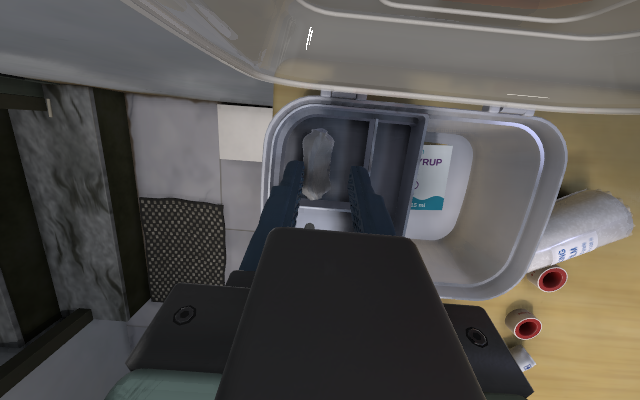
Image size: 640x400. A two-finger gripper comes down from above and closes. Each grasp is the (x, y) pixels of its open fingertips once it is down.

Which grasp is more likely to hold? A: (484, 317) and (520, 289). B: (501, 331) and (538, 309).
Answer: B

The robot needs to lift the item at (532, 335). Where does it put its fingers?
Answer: [[501, 333], [538, 307]]

